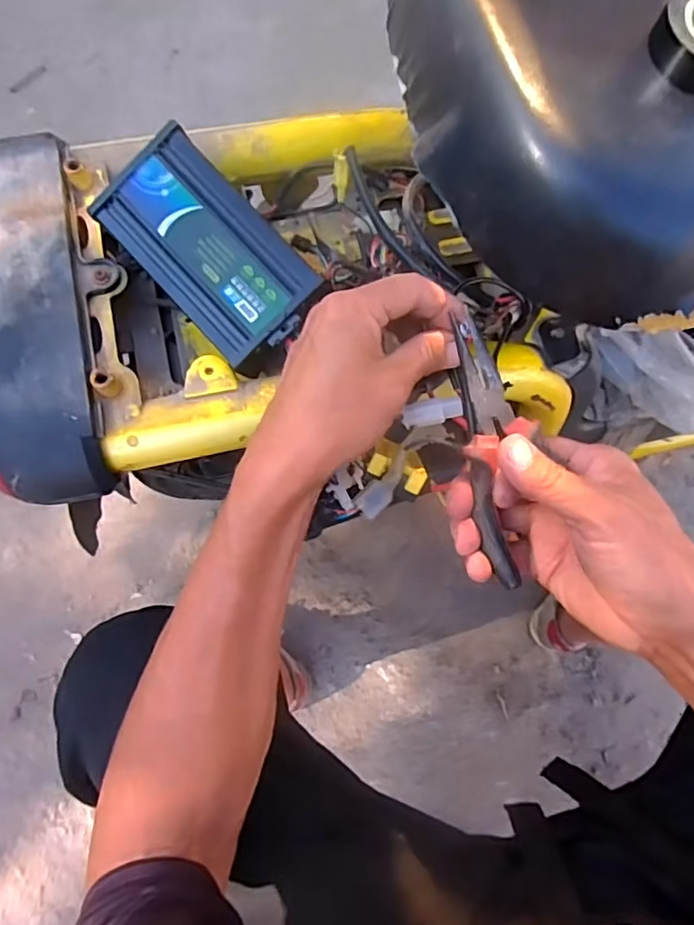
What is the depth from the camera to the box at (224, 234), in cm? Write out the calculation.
Edge pixels: (129, 163), (293, 337)
Actual size parallel to the image plane ≈ 16.9 cm
Apparent size = √((293 - 129)² + (337 - 163)²) = 239 px
Focal length ≈ 570 px
Depth = focal length · actual size / apparent size = 570 · 16.9 / 239 = 40.3 cm
